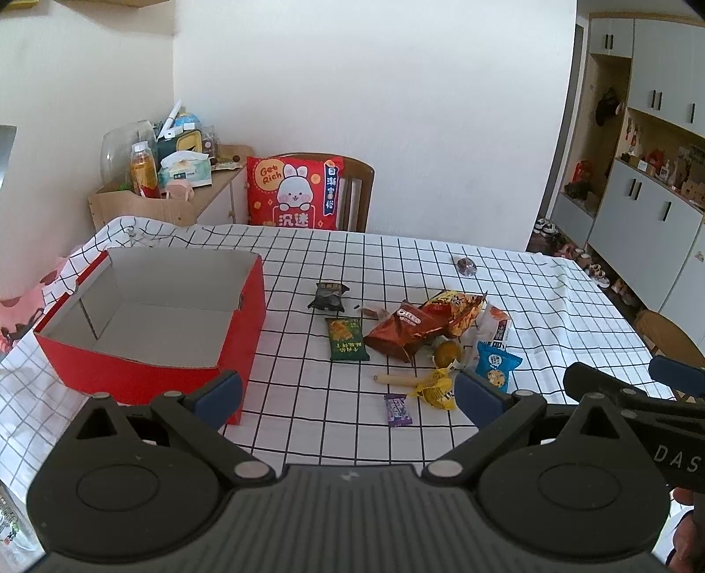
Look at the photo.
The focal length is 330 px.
> i need the depth for the brown Oreo bag seen at [403, 329]
Reply in plain English.
Estimated at 43.5 centimetres.
> Does the white checked cloth seen at [397, 260] appear deeper in the image than the green packet seen at [346, 338]?
yes
> Please report the distance between the lens and the black packet seen at [328, 296]. Reply in plain English.
Its depth is about 50.9 centimetres.
> What is the distance between the camera and the yellow packet seen at [436, 388]? Reply in plain English.
The yellow packet seen at [436, 388] sits about 37.3 centimetres away.
> Who is nearer to the camera, the purple candy seen at [398, 410] or the cluttered side cabinet seen at [163, 210]? Reply in plain English.
The purple candy, I think.
> Which one is more distant from the lens: the red rabbit cushion seen at [294, 192] or the orange popcorn bag seen at [456, 309]? Reply in plain English.
It would be the red rabbit cushion.
> The blue cookie packet seen at [497, 367] — depth? Reply in plain English.
Roughly 39.3 centimetres.
> Distance of the surface at [590, 243] from the lens? Reply in plain English.
220.1 centimetres.
